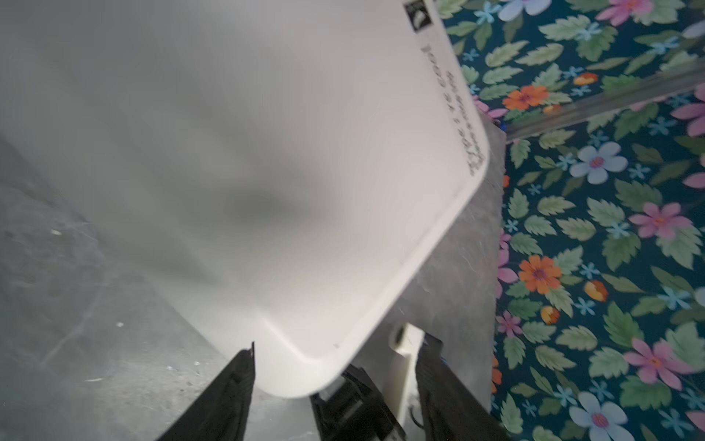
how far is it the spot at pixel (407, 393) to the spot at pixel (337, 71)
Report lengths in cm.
26.6

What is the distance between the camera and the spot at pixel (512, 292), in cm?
65.9

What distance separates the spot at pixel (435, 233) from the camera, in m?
0.189

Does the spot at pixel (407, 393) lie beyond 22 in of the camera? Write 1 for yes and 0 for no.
0

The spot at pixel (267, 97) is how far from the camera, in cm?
13.5

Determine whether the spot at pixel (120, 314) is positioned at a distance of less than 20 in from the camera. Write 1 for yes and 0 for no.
1

